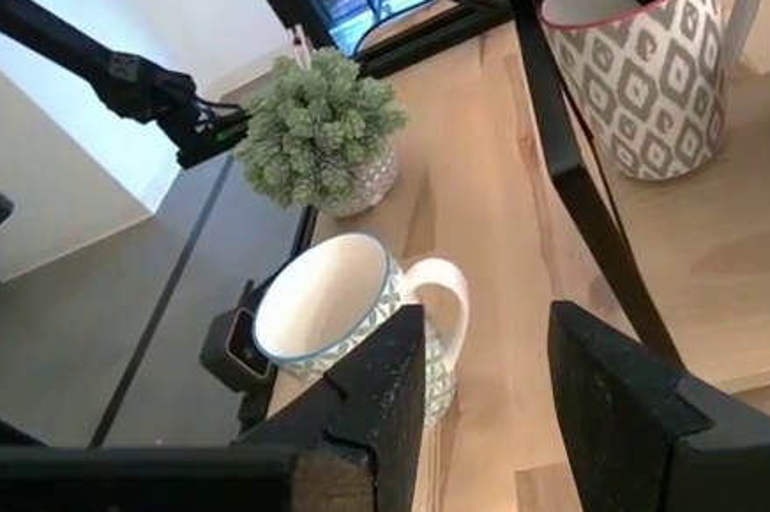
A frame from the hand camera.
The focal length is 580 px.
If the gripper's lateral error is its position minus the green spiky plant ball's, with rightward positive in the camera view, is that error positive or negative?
positive
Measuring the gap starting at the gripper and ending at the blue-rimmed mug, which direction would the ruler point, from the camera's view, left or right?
left
